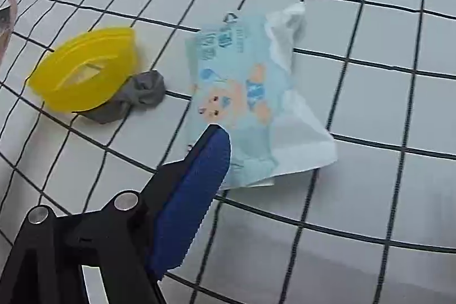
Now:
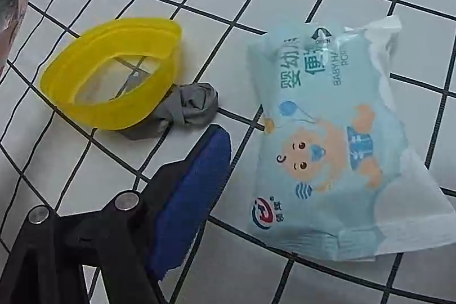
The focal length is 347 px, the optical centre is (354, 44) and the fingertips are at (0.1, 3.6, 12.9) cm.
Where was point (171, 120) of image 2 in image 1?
[130, 102]
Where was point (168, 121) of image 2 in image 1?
[127, 103]
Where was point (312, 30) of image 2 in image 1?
[223, 16]
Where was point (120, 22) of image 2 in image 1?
[89, 35]
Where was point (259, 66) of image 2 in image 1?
[192, 52]
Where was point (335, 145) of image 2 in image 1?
[237, 94]
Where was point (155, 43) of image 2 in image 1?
[116, 47]
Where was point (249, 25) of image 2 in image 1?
[189, 26]
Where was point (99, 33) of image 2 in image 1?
[73, 45]
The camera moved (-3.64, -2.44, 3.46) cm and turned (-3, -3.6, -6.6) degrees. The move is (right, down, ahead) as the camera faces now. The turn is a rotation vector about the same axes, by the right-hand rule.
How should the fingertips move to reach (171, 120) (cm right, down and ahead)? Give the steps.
In image 1: (130, 102)
Lens distortion: large, but it mostly cancels out here
Corrected for the turn = (130, 102) rotated by (3, 3.6, 6.6) degrees = (157, 58)
Shift in y = 58 - 120 = -62 px
Pixels from centre = 58 - 44 = 14 px
Depth = (focal length * move down - pixels from centre * move ahead) / shift = (347 * (-2.44) - 14 * 3.46) / (-62) = (-846.68 - 48.44) / (-62) = -895.12 / (-62) = 14.4 cm
Right of the camera: about -8.6 cm
Down from the camera: about 3.6 cm
From the fingertips = (right, down, depth) - fingertips = (-8.6, 3.6, 14.4) - (0.1, 3.6, 12.9) = (-8.7, 0.0, 1.5) cm
Between the fingers? no
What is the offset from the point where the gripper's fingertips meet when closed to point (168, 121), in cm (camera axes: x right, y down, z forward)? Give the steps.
In image 1: (127, 103)
Lens distortion: large, but it mostly cancels out here
Corrected for the turn = (127, 103) rotated by (3, 3.6, 6.6) degrees = (154, 59)
Shift in y = 59 - 121 = -62 px
Pixels from centre = 59 - 44 = 15 px
Depth = (focal length * move down - pixels from centre * move ahead) / shift = (347 * (-2.44) - 15 * 3.46) / (-62) = (-846.68 - 51.9) / (-62) = -898.58 / (-62) = 14.5 cm
Right of the camera: about -8.9 cm
Down from the camera: about 3.7 cm
From the fingertips = (right, down, depth) - fingertips = (-8.9, 3.7, 14.5) - (0.1, 3.6, 12.9) = (-9.0, 0.1, 1.6) cm
Between the fingers? no
